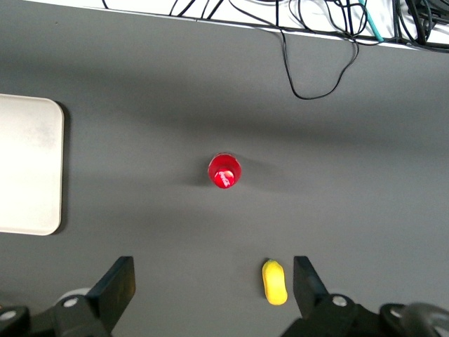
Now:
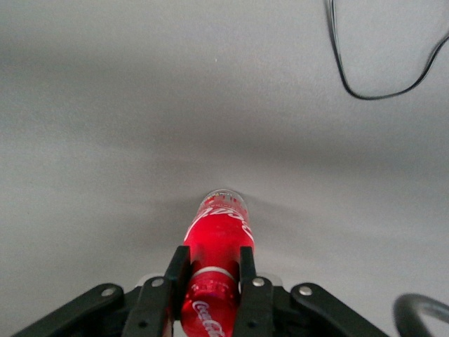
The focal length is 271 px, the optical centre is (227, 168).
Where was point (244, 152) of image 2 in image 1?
[237, 129]
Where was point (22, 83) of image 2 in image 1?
[109, 89]
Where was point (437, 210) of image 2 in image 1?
[346, 162]
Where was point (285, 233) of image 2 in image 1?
[261, 175]
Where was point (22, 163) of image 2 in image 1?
[108, 135]
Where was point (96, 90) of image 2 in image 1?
[152, 93]
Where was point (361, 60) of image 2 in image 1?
[302, 77]
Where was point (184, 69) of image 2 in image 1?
[202, 82]
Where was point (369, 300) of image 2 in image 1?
[309, 214]
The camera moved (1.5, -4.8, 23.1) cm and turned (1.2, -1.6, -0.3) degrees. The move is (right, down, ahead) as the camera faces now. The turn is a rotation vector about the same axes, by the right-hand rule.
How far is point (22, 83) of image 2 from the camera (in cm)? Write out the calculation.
Match in image 1: (109, 89)
Lens distortion: small
Corrected for the turn = (109, 89) rotated by (-1.2, 1.6, 0.3) degrees = (119, 95)
Parallax in x = 119 − 22 = 97 px
Pixels from centre = 119 − 227 = -108 px
Depth = (focal length × move right − pixels from centre × move ahead) / parallax = (271 × 1.5 − (-108) × 23.1) / 97 = (406.5 − (-2494.8)) / 97 = 2901.3 / 97 = 29.9 cm
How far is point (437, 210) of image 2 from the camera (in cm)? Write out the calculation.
Match in image 1: (346, 162)
Lens distortion: small
Corrected for the turn = (346, 162) rotated by (-1.2, 1.6, 0.3) degrees = (355, 168)
Parallax in x = 355 − 437 = -82 px
Pixels from centre = 355 − 227 = 128 px
Depth = (focal length × move right − pixels from centre × move ahead) / parallax = (271 × 1.5 − 128 × 23.1) / (-82) = (406.5 − 2956.8) / (-82) = -2550.3 / (-82) = 31.1 cm
